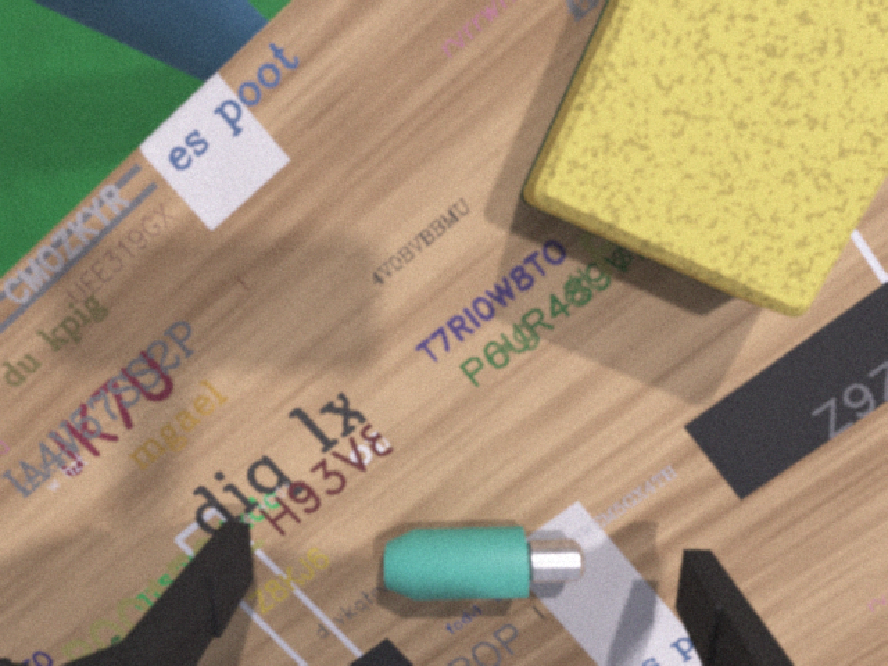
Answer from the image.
<question>Say the depth of the sponge at x=724, y=139. I need it in centimeters.</question>
<answer>10.7 cm</answer>
<question>Based on this wrist cam shot, is the sponge at x=724, y=139 left of where the TCP is now? (yes/no)</question>
<answer>no</answer>
<question>In image terms, is the spot at pixel x=393, y=526 left of the end effector? (yes/no)</question>
<answer>yes</answer>
<question>Which one is less far from the gripper tips: the plug at x=476, y=564 or the spot at pixel x=272, y=99?</question>
<answer>the plug at x=476, y=564</answer>
<question>Give the straight-line distance between the spot at pixel x=117, y=580 and the tool tip. I need it in centimeters.</question>
<answer>9.5 cm</answer>
<question>What's the remaining forward stroke to the spot at pixel x=393, y=526 in centimeters?</question>
<answer>1.5 cm</answer>
<question>In the tool frame, what's the up-or-down component of the offset to the sponge at x=724, y=139 from the tool axis in centimeters?</question>
<answer>up by 9.4 cm</answer>
